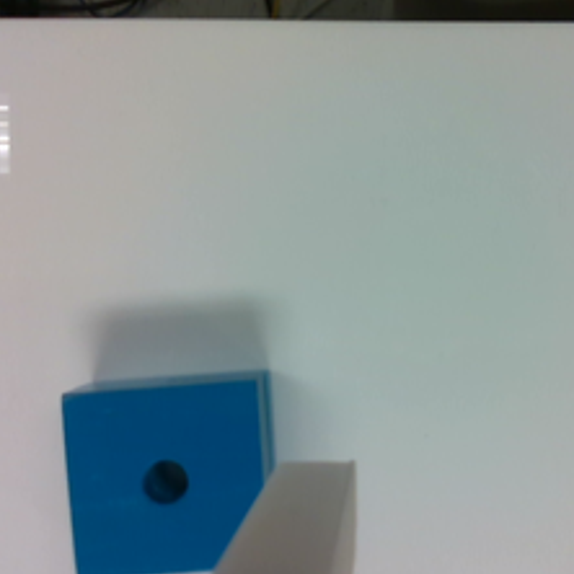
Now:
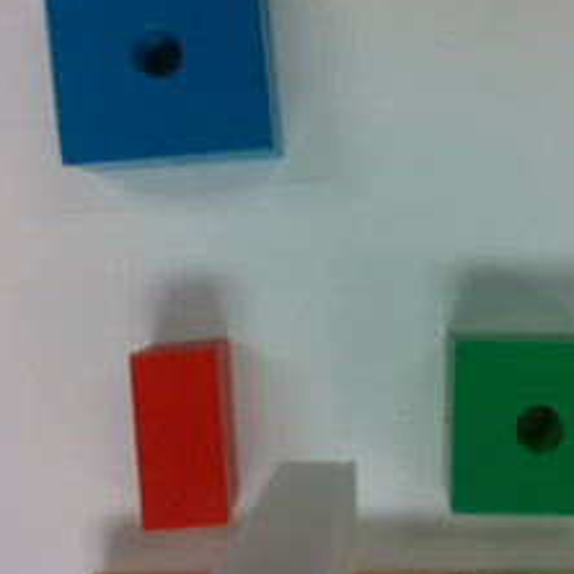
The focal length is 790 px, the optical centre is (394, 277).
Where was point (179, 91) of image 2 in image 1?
[185, 517]
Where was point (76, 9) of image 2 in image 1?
[93, 443]
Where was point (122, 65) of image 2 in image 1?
[134, 494]
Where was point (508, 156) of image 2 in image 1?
[489, 538]
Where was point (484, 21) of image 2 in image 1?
[468, 413]
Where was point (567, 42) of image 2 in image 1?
[545, 433]
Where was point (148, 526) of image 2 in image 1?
out of view
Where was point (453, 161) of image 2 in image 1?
[438, 542]
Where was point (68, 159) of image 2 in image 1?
out of view
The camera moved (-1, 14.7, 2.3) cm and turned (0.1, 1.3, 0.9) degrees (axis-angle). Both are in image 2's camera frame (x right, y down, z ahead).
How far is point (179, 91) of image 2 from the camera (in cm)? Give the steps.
Same point in image 1: (185, 517)
Lens distortion: small
Corrected for the turn = (185, 517) rotated by (-0.1, -1.3, -0.9) degrees = (169, 523)
Parallax in y = 523 - 91 = 432 px
Pixels from centre = 523 - 277 = 246 px
Depth = (focal length * move down - pixels from centre * move ahead) / parallax = (790 * 14.7 - 246 * 2.3) / 432 = (11613 - 565.8) / 432 = 11047.2 / 432 = 25.6 cm
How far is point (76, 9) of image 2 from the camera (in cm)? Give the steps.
Same point in image 1: (93, 443)
Lens distortion: small
Corrected for the turn = (93, 443) rotated by (-0.1, -1.3, -0.9) degrees = (75, 451)
Parallax in y = 451 - 9 = 442 px
Pixels from centre = 451 - 277 = 174 px
Depth = (focal length * move down - pixels from centre * move ahead) / parallax = (790 * 14.7 - 174 * 2.3) / 442 = (11613 - 400.2) / 442 = 11212.8 / 442 = 25.4 cm
